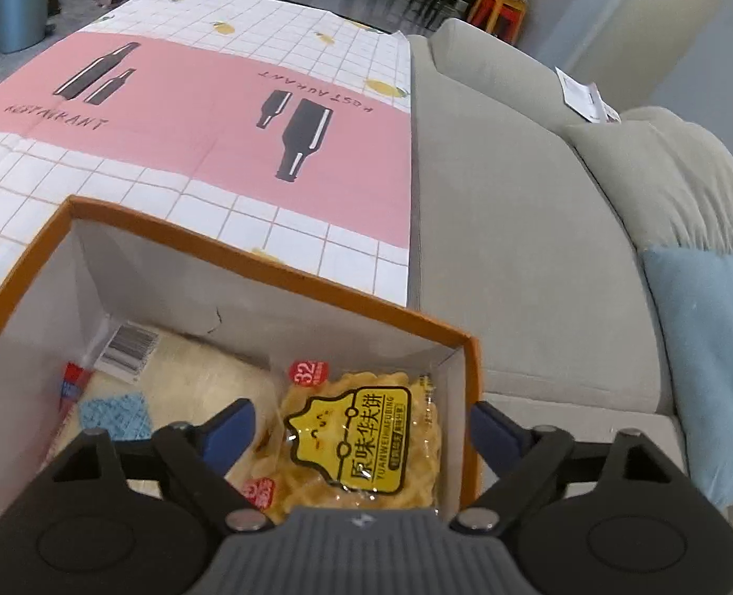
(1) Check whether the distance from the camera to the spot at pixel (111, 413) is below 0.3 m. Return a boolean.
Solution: True
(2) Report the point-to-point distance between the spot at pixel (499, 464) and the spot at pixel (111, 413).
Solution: 0.176 m
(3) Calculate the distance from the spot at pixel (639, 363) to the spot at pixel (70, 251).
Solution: 0.575 m
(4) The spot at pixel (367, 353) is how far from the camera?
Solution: 0.192 m
